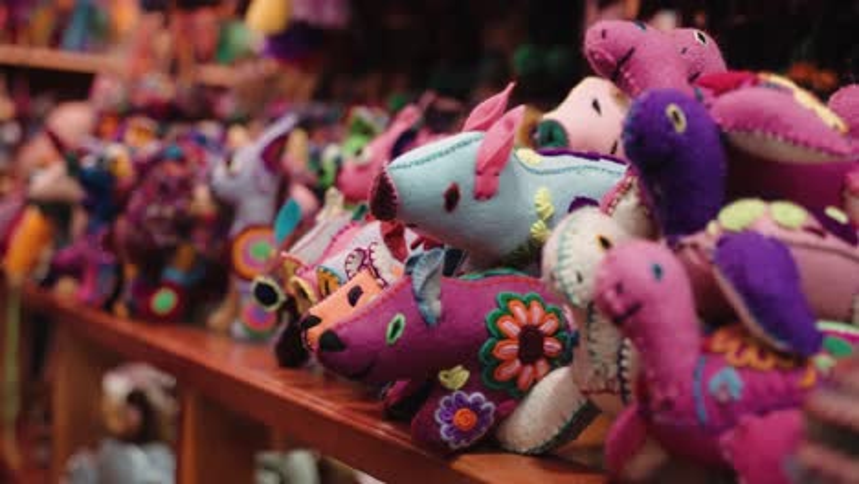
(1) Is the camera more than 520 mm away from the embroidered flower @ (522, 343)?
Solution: Yes.
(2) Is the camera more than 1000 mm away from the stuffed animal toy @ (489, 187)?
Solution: No.
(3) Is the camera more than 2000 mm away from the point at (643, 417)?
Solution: No.
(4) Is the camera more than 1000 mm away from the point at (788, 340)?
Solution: No.
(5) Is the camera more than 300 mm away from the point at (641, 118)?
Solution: Yes.
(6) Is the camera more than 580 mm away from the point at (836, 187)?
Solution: Yes.
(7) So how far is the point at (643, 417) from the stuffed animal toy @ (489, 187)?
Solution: ~174 mm
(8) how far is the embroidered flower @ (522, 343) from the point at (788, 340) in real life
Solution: ~180 mm
